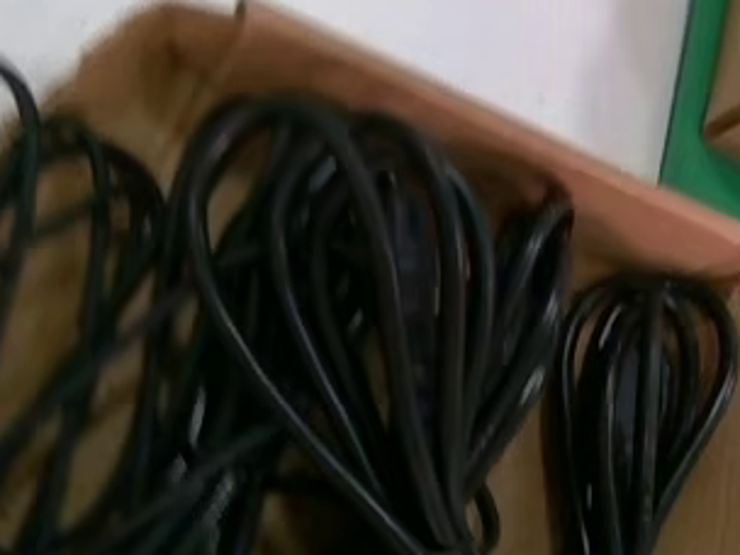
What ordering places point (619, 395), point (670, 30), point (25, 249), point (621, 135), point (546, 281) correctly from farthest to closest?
point (670, 30), point (621, 135), point (619, 395), point (546, 281), point (25, 249)

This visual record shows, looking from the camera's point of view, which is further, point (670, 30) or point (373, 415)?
point (670, 30)

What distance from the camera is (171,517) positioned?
9.09 inches

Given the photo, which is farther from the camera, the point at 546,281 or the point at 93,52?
the point at 546,281

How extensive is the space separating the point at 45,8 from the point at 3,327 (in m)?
0.109

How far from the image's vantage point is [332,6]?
0.329m

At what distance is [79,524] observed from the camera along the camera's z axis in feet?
0.799

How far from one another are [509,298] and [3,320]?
0.404ft

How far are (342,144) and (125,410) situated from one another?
89mm

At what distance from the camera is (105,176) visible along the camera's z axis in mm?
257

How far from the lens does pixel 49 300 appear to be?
0.259 meters

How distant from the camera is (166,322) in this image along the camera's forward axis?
25.8cm

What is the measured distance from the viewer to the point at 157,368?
257mm

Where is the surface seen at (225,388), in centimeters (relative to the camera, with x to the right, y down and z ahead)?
(-3.5, 2.7, 24.7)

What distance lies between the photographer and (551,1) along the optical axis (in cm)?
36.6

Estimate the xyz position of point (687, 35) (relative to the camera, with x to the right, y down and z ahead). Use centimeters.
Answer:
(13.2, -10.1, 37.9)

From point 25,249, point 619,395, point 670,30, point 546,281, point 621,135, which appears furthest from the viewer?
point 670,30

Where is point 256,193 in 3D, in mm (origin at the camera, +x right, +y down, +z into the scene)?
(-29, -23, 258)

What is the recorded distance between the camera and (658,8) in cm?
38.7

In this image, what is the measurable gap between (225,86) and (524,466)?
146 mm

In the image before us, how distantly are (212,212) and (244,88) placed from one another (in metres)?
0.038

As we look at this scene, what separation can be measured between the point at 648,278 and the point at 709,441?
0.185 feet

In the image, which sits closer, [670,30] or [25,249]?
[25,249]
